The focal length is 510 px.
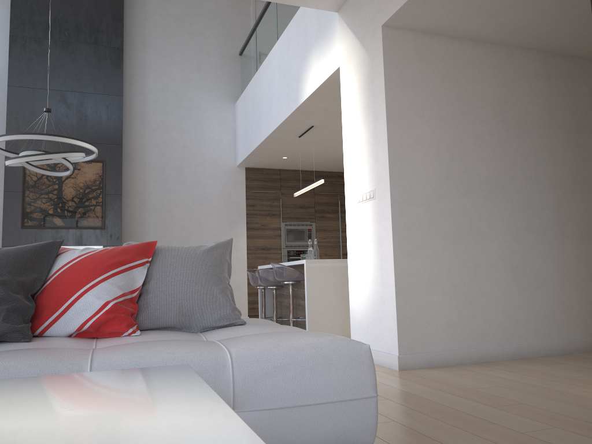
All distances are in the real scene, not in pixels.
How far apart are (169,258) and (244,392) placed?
0.91 metres

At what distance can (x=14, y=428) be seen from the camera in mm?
680

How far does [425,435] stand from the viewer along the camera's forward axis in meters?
2.06

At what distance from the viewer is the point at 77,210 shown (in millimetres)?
7114

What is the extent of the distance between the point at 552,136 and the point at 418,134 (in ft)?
4.26

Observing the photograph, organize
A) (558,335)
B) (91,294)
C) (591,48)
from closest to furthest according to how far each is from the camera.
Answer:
1. (91,294)
2. (558,335)
3. (591,48)

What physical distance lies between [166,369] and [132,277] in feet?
3.77

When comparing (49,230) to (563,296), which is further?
(49,230)

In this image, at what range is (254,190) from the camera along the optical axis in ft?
27.4

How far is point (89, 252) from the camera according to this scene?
2.19m

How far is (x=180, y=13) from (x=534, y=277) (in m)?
6.84

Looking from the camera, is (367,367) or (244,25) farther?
(244,25)

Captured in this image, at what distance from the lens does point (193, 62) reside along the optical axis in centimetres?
827

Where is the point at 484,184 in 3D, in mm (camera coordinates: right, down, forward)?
(1453, -292, 3959)

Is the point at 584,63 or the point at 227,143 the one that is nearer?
the point at 584,63

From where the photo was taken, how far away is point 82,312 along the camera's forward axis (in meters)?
2.02

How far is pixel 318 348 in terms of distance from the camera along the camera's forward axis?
1719mm

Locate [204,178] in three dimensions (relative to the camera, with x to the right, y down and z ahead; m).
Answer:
(-1.44, -0.68, 8.11)

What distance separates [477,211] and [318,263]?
74.2 inches

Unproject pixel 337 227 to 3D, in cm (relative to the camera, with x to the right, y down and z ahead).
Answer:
(72, 9, 878)

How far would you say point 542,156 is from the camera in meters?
4.19

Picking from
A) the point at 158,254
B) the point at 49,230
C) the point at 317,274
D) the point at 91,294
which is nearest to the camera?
the point at 91,294

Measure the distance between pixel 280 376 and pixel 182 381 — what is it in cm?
70
